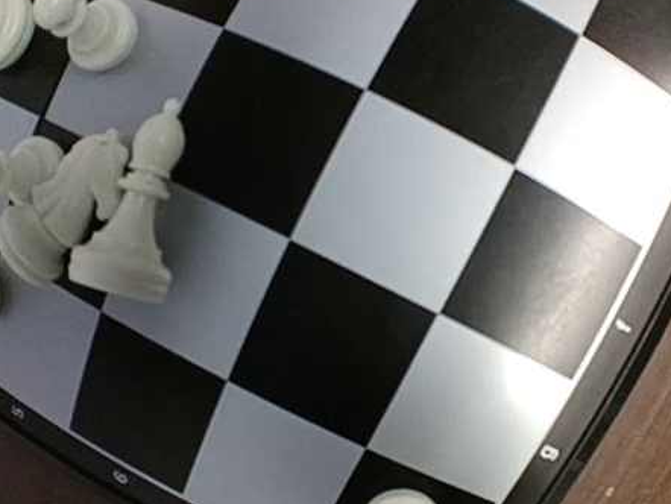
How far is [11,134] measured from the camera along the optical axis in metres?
0.101

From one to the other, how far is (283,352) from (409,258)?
0.031 meters

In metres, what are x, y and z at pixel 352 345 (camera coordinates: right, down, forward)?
(0.003, 0.018, 0.097)

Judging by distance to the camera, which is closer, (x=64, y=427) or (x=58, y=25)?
(x=58, y=25)

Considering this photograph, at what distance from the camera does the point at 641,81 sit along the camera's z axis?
0.087 meters

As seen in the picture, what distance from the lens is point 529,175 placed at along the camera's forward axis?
0.091 meters

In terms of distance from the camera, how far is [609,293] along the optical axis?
3.59 inches

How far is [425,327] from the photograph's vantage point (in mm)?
95

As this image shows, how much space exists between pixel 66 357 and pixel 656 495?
6.12 inches

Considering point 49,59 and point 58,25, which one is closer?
point 58,25

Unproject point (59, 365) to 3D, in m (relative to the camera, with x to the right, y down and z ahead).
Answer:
(-0.064, 0.024, 0.104)

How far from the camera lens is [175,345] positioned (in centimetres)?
10.1

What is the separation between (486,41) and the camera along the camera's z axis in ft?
0.296

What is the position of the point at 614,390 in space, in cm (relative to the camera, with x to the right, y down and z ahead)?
(5.7, 2.8, 9.2)

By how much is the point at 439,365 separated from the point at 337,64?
0.200ft

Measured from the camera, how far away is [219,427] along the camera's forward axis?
101mm

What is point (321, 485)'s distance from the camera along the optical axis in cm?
10.0

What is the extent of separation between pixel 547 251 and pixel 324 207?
0.043 meters

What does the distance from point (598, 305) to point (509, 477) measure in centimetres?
4.1

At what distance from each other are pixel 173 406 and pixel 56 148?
0.196 feet
